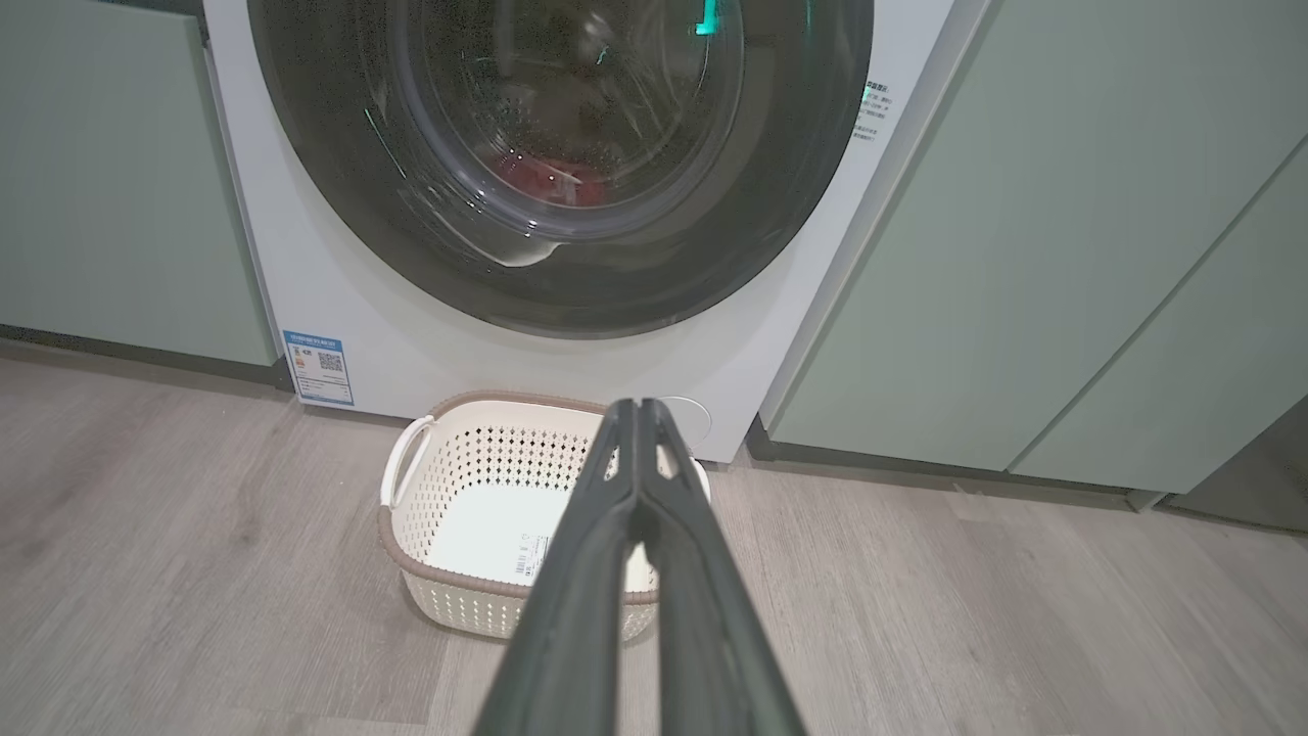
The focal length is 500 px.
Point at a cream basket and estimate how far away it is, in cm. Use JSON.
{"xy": [502, 443], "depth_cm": 62.0}
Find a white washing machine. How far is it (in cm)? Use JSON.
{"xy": [552, 177], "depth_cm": 50.8}
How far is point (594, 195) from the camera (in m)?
0.514
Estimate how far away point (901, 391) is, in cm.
67.0
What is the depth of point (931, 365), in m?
0.643
